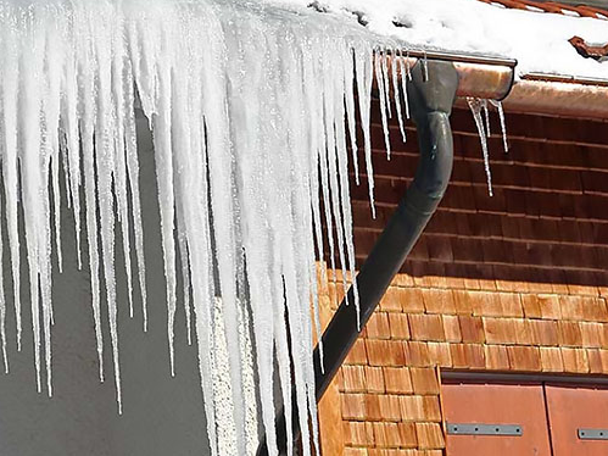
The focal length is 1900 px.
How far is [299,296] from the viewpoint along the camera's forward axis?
19.6 feet

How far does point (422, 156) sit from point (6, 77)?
1442mm

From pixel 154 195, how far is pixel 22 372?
2.66 ft

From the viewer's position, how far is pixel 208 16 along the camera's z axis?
5.70m

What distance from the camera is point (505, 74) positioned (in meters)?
6.34

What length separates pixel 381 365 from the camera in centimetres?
683

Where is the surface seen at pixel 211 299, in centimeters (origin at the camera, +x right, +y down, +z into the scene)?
(-28, 22, 581)

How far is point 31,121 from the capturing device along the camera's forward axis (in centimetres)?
544

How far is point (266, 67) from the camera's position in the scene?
5821 mm

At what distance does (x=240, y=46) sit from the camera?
5.77 m

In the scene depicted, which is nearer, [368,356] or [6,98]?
[6,98]

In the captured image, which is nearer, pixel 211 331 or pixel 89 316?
pixel 211 331

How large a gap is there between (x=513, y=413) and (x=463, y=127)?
1.09 m

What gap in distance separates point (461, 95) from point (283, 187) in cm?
77

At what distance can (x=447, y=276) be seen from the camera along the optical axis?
7056 mm

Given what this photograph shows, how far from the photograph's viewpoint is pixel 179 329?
6.79 metres

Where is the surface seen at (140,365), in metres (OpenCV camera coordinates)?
(-0.59, 0.50, 6.88)

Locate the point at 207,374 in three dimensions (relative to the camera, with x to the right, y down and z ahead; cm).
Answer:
(-29, 44, 573)

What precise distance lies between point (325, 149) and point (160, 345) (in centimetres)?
115

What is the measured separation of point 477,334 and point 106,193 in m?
1.95
